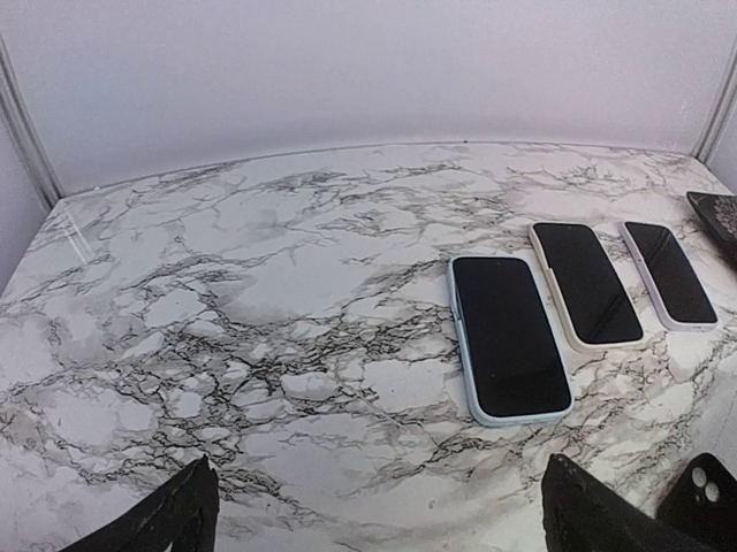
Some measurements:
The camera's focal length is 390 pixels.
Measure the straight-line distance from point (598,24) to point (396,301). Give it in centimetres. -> 50.3 centimetres.
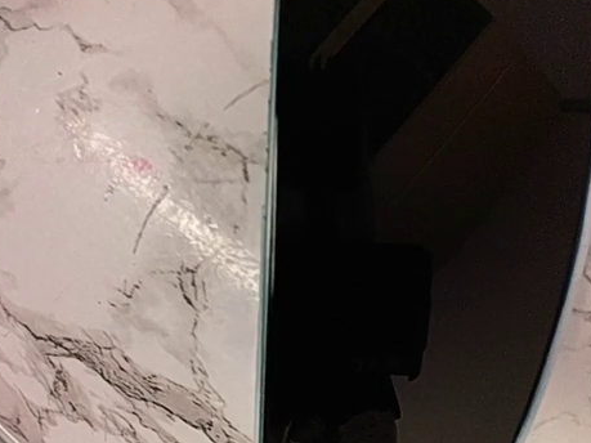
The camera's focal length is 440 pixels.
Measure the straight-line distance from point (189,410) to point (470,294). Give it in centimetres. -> 9.1 centimetres.
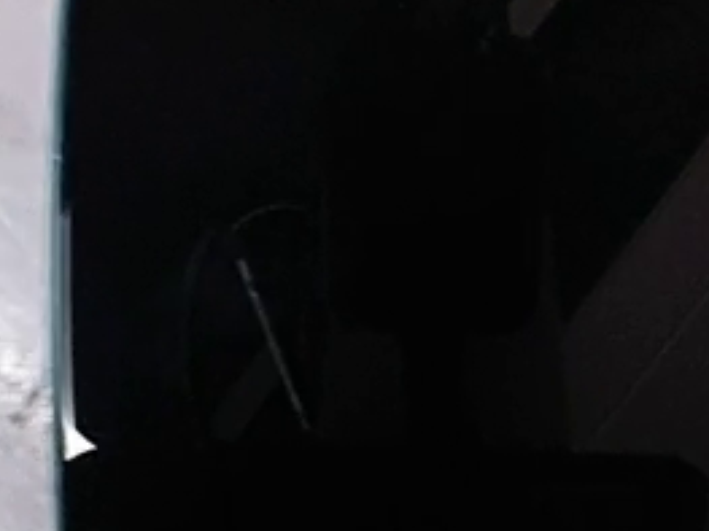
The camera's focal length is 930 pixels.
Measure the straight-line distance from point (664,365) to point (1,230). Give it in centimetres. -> 7.3 centimetres.
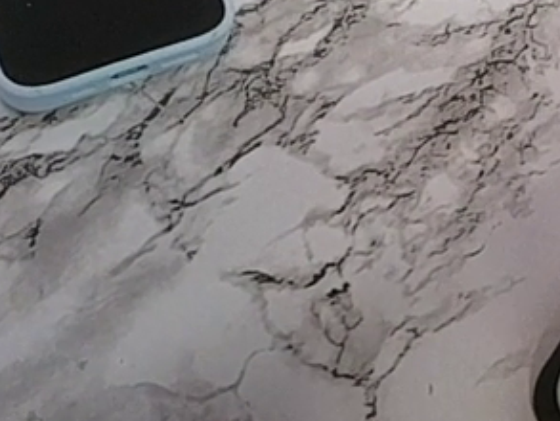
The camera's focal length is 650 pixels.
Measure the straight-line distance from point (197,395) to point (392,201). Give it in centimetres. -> 7.8 centimetres.
